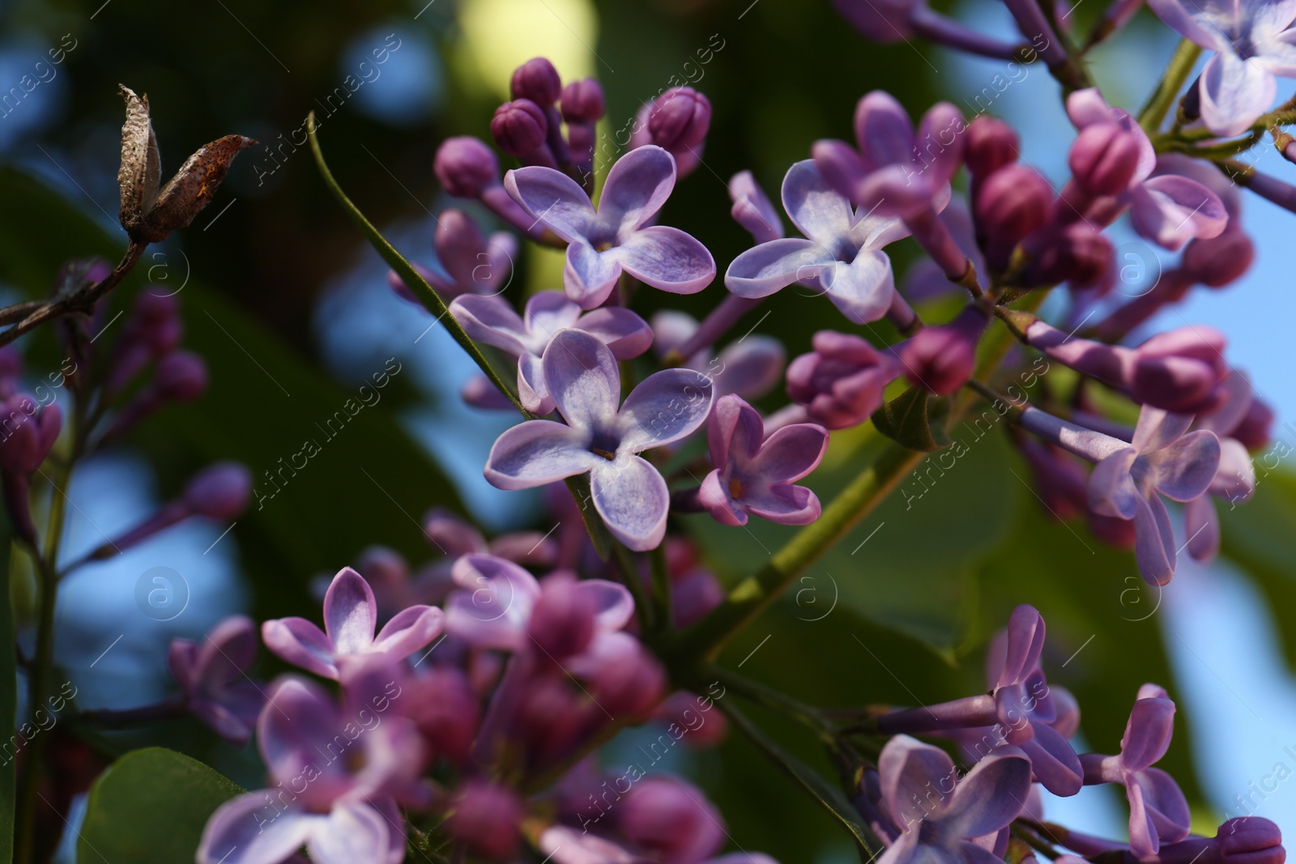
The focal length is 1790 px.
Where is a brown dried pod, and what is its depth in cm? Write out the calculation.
Position in the image: (178, 190)
Edges: (148, 97), (155, 241)
Size in the image = √((155 − 148)² + (241 − 97)²) = 144 px
Actual size ≈ 1.1 cm
Distance from the camera = focal length × actual size ÷ size in the image = 1790 × 1.1 ÷ 144 = 13.7 cm
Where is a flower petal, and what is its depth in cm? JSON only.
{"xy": [538, 455], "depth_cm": 14.1}
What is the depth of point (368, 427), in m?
0.21
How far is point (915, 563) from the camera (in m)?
0.20
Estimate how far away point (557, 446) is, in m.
0.14
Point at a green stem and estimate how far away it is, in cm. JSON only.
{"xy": [1170, 86], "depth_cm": 16.1}
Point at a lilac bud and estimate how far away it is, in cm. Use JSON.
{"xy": [840, 380], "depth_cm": 13.8}
